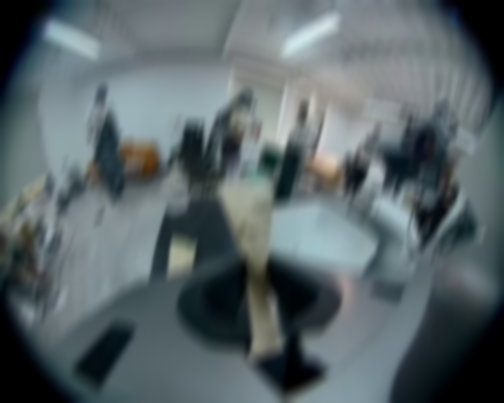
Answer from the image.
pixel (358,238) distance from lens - 1.0 feet
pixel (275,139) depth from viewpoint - 10.7 feet
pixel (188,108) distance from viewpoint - 6.6 feet
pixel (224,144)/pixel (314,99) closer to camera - pixel (224,144)
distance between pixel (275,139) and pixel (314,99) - 6.1 feet
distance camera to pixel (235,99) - 7.6 feet
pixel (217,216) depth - 1.0 feet
